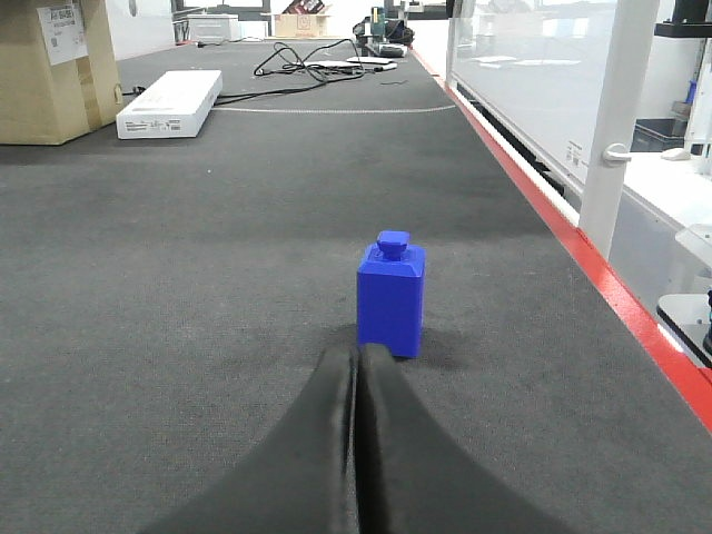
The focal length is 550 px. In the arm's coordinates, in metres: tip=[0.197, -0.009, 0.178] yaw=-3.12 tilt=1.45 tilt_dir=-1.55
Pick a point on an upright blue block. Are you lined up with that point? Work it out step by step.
Upright blue block: at (391, 297)
Where the gripper would land, going straight down: below the picture
Error right in the picture ≈ 0.031 m
Error up in the picture ≈ 0.236 m
Picture right, in the arm's axes = (cos(yaw), sin(yaw)) = (cos(-3.12), sin(-3.12)) = (-1.000, -0.022)
Picture up, in the arm's axes = (-sin(yaw), cos(yaw)) = (0.022, -1.000)
Move = error right × picture right + error up × picture up = 0.031 × (-1.000, -0.022) + 0.236 × (0.022, -1.000) = (-0.026, -0.237) m
New position = tip + move = (0.197, -0.009) + (-0.026, -0.237) = (0.171, -0.246) m
Length of the move = √((-0.026)² + (-0.237)²) = 0.238 m
Lined up (within 0.02 m)? 0.238 ≥ 0.02, so no
